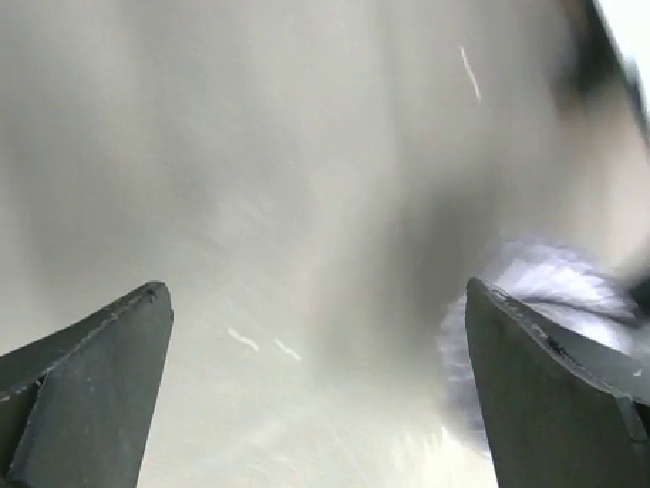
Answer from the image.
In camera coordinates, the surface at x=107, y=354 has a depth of 10.6cm.
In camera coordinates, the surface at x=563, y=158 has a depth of 30.6cm.
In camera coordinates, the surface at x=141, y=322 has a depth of 12.5cm.
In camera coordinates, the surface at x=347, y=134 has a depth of 22.2cm.
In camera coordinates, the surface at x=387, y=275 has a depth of 25.0cm.
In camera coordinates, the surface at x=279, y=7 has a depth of 19.4cm.
